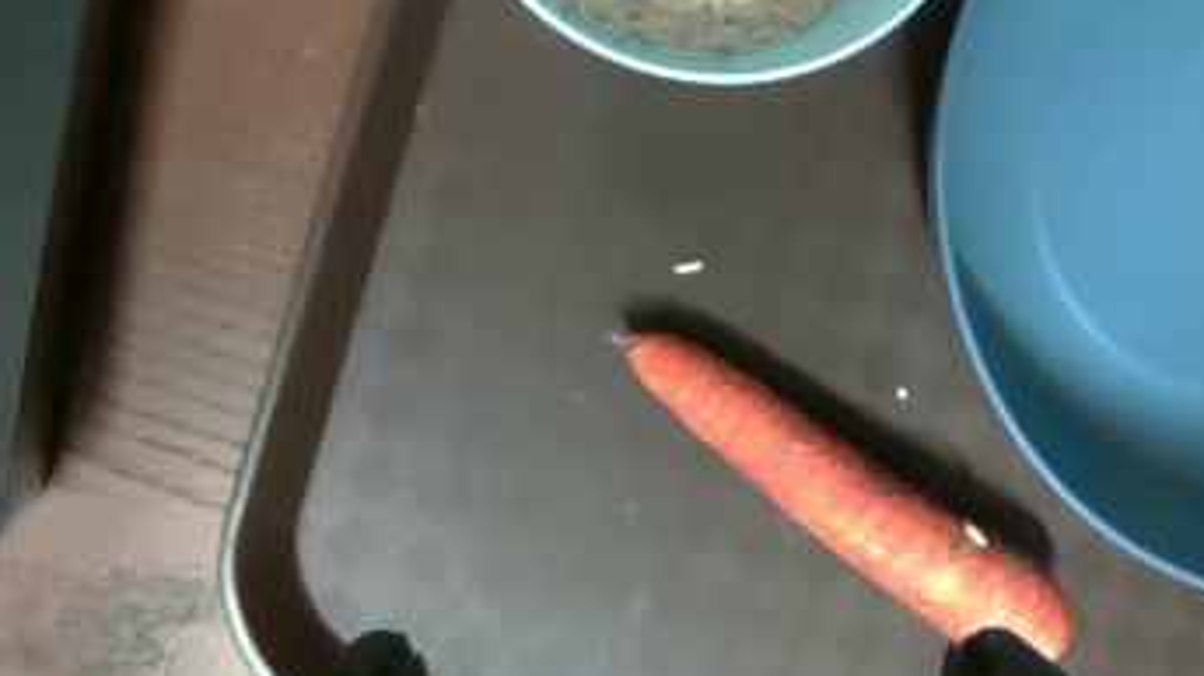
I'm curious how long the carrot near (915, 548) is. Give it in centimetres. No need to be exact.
12 centimetres
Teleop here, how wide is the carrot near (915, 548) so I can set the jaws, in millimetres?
22 millimetres
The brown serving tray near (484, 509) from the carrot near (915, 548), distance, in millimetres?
105 millimetres
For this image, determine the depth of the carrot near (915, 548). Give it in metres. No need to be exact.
0.27 metres
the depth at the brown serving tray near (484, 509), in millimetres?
281 millimetres
